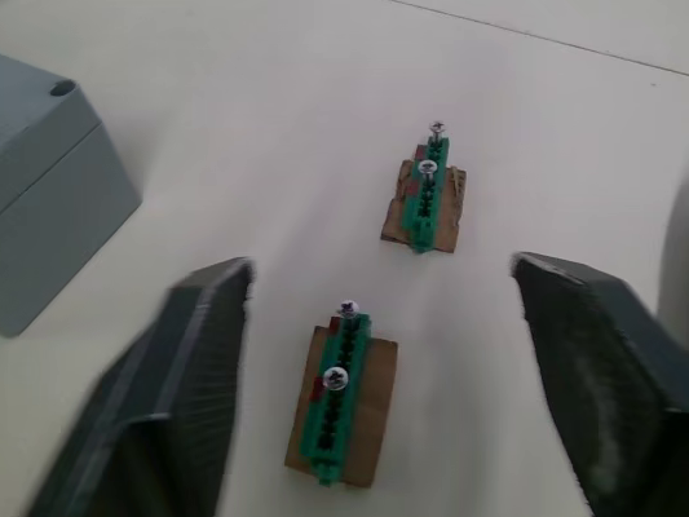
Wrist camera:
> Say which is more distant from the camera: the point at (437, 129) or the point at (39, 92). Reply in plain English.
Comparing the point at (437, 129) with the point at (39, 92), the object at greater depth is the point at (437, 129).
> Can you see the small green strip? Write 1 for yes and 0 for no.
1
> Check whether the distance from the camera to the point at (416, 226) exceeds 10in. Write 1 for yes and 0 for no.
0
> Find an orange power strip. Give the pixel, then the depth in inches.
I don't see an orange power strip.
